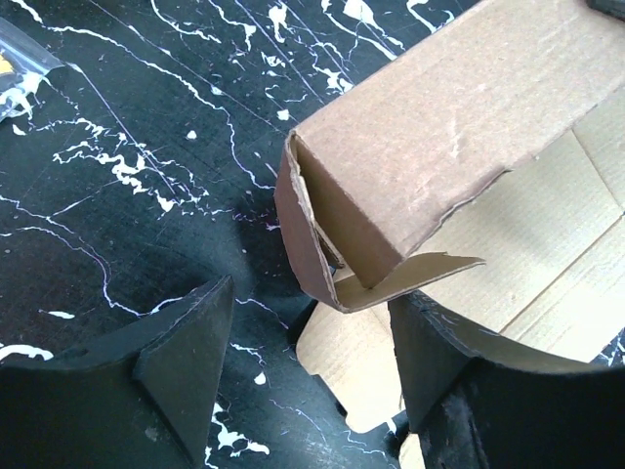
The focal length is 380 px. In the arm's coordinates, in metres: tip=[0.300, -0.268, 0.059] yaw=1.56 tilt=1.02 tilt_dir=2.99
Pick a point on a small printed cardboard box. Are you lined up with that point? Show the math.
Small printed cardboard box: at (395, 178)
Spot straight below the gripper: (288, 288)
Offset right in the image ~ 0.013 m
Offset up in the image ~ 0.030 m
Image right, in the arm's axes = (cos(yaw), sin(yaw)) = (cos(1.56), sin(1.56)) = (0.011, 1.000)
Image up, in the arm's axes = (-sin(yaw), cos(yaw)) = (-1.000, 0.011)
Move = offset right * image right + offset up * image up = 0.013 * (0.011, 1.000) + 0.030 * (-1.000, 0.011) = (-0.030, 0.013) m
New position = tip + move = (0.300, -0.268) + (-0.030, 0.013) = (0.270, -0.255) m
Distance to move = sqrt((-0.030)**2 + 0.013**2) = 0.033 m
Lined up (within 0.02 m)? 0.033 >= 0.02, so no
